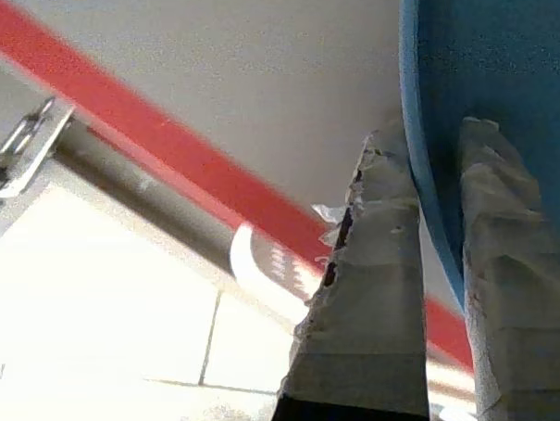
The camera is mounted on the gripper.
true distance the spot at (122, 366) to the spot at (556, 185) = 54.2 centimeters
the spot at (556, 185) z-depth = 16.6 centimeters
the spot at (16, 259) z distance from camera = 61.0 centimeters
the spot at (451, 31) to the spot at (220, 304) dist = 50.9 centimeters
